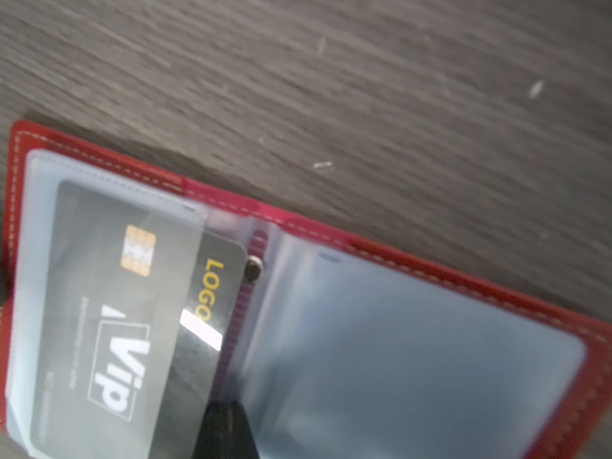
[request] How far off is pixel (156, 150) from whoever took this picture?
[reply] 82 mm.
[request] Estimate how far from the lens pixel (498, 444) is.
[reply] 87 mm.
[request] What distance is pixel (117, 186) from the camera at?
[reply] 73 mm.
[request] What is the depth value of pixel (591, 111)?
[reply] 76 mm.
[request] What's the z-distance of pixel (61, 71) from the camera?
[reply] 78 mm.
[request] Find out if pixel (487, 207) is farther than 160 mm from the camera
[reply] No.
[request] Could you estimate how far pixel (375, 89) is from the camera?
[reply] 76 mm.
